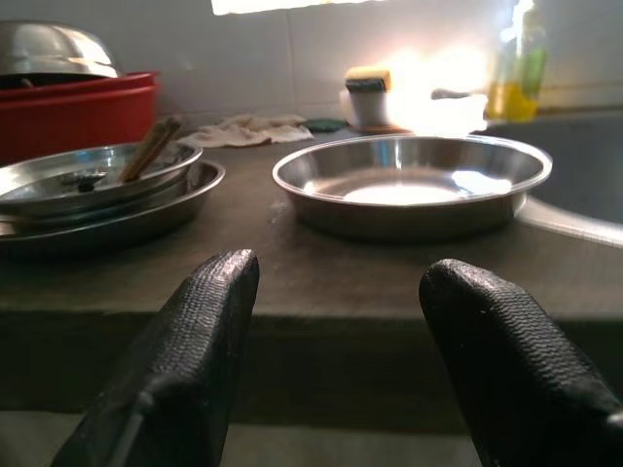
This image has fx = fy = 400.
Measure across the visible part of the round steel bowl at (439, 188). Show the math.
Physical size ~ 14.2 cm
Opposite edges: (282, 188), (530, 188)
Size in pixels = 530 - 282 = 248 px
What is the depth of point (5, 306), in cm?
21.2
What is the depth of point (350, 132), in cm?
60.0
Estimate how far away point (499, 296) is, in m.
0.07
